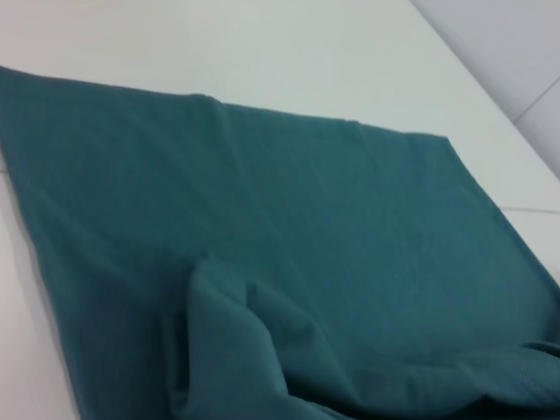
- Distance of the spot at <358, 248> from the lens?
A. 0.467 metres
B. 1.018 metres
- A
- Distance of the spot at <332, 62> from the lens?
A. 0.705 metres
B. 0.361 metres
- A
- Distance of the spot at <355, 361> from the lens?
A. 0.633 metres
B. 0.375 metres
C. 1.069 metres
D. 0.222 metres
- B
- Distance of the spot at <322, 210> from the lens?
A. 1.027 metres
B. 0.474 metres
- B
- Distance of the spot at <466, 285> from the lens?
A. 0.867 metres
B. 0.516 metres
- B
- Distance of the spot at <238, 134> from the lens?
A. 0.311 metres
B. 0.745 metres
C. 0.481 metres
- C
